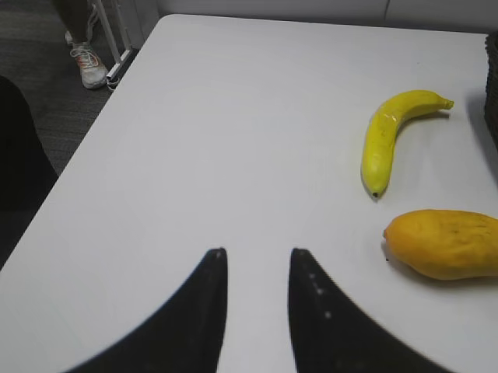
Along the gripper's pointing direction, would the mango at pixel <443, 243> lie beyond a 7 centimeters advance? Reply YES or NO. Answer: YES
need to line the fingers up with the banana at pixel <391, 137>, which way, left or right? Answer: right
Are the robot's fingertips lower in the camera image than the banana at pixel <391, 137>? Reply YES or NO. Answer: YES
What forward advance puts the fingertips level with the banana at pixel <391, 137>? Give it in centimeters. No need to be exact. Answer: 29
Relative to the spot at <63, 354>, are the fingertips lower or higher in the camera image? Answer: higher
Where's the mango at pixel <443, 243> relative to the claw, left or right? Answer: right
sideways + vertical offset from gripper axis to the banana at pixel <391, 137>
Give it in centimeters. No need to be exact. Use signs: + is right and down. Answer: 14, 3
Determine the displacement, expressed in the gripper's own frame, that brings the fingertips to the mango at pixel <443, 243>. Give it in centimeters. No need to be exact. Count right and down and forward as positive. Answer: 15, 8, 16
